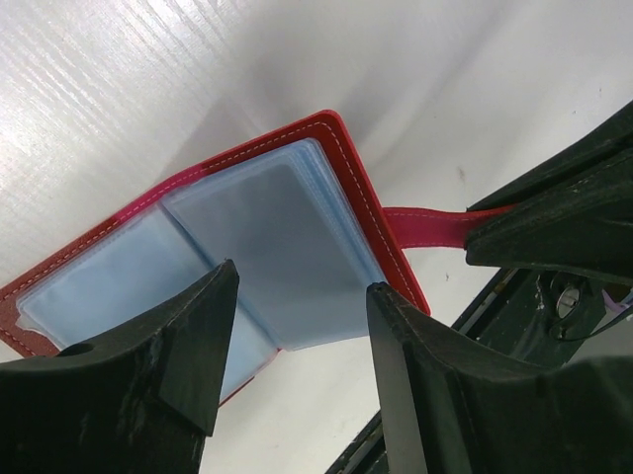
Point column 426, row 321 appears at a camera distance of 9.8 centimeters.
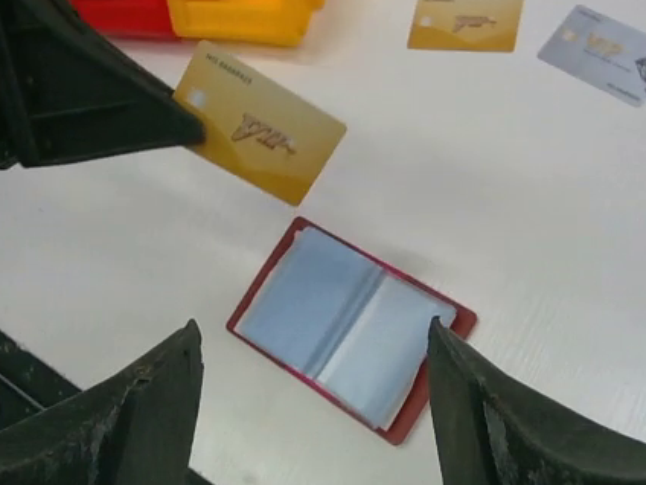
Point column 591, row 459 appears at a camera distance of 6.9 centimeters.
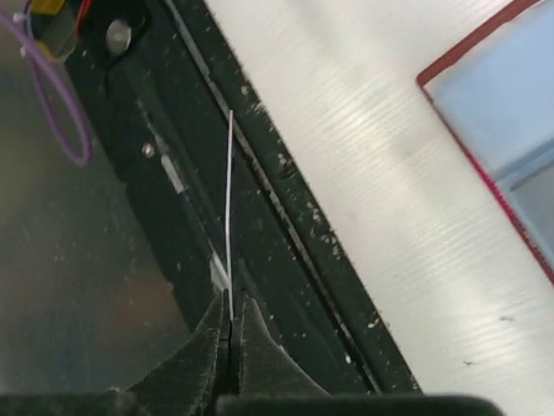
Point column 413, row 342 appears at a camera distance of 31.4 centimeters.
